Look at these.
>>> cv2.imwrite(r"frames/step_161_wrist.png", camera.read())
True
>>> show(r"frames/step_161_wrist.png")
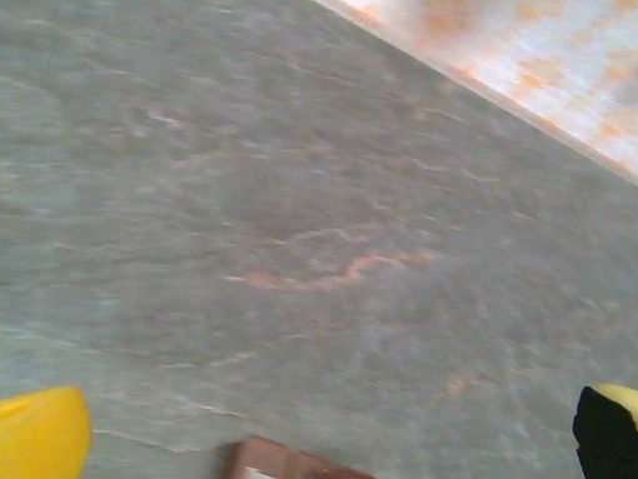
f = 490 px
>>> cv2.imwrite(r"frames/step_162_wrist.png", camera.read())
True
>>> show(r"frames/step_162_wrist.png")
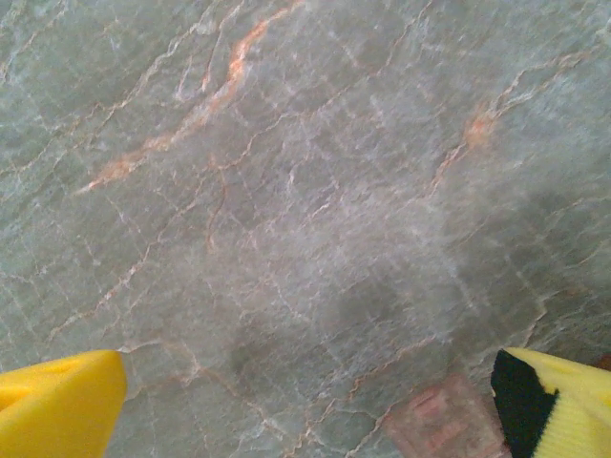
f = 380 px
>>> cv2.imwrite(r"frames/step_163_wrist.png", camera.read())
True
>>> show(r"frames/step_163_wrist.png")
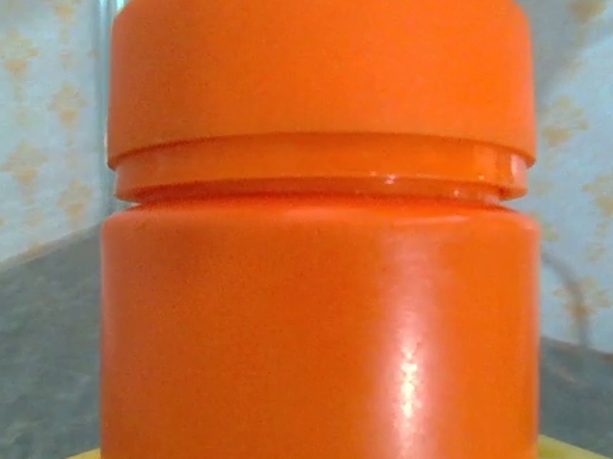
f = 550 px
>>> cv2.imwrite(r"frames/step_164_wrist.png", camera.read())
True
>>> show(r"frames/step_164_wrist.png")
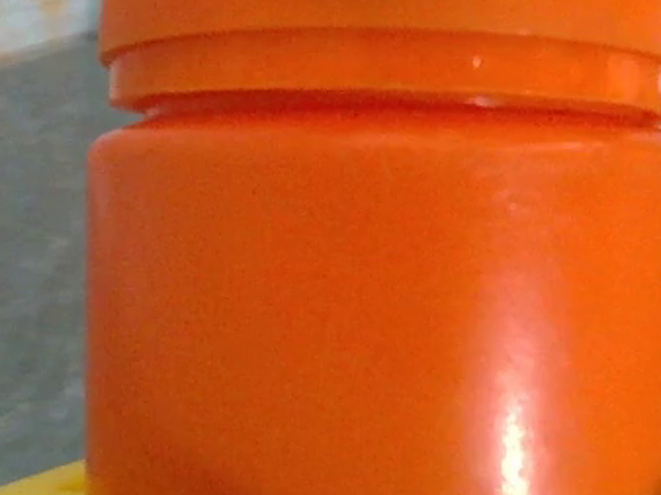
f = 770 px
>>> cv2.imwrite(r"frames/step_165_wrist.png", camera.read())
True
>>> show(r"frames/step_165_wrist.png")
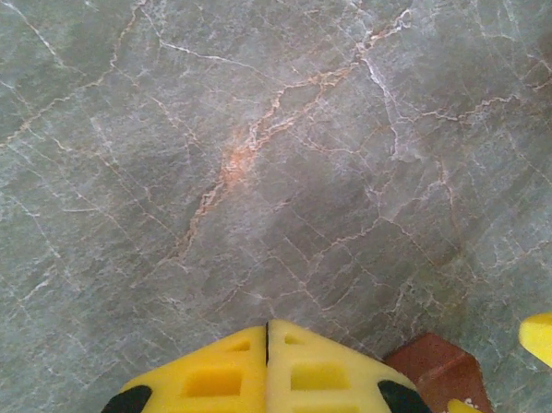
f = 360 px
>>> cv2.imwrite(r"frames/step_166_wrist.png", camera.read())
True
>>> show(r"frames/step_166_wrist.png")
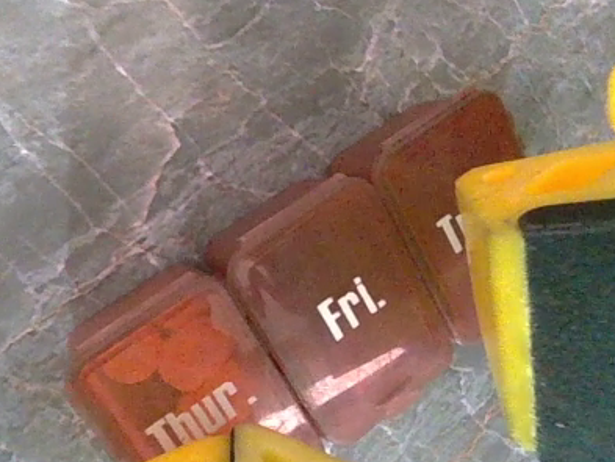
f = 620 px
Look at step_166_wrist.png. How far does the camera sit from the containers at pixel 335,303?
Close to 9.9 cm.
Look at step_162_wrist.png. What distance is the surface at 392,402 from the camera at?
Maybe 14.4 cm.
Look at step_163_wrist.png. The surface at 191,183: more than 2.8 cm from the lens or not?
Yep
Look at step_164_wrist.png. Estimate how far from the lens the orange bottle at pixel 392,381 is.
Close to 5.2 cm.
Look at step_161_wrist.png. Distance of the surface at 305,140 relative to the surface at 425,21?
It's about 24.8 cm.
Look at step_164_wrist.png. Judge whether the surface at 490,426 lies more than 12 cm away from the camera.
Nope
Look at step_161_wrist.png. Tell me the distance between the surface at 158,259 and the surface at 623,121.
61.0 cm
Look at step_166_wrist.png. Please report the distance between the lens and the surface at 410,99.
I'd say 12.8 cm.
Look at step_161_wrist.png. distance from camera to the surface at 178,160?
It's about 33.0 cm away.
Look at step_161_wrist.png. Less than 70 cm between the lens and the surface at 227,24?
Yep
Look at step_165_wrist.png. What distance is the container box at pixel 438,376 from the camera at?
Somewhere near 13.0 cm.
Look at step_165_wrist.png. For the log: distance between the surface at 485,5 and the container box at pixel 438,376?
It comes to 14.6 cm.
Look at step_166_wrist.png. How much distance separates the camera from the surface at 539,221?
It's 6.6 cm away.
